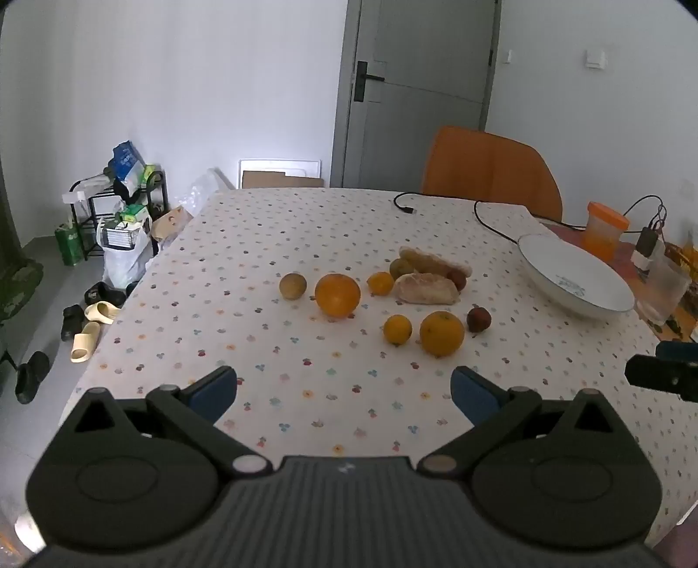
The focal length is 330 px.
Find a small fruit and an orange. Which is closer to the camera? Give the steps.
Small fruit: pixel (442, 332), depth ≈ 26.7 cm
Orange: pixel (338, 294), depth ≈ 29.5 cm
Comparison: 26.7 < 29.5
Answer: small fruit
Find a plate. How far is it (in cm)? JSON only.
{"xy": [566, 273], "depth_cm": 43.4}
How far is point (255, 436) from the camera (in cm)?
19.8
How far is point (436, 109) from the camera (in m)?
1.593
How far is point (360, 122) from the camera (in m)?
1.611
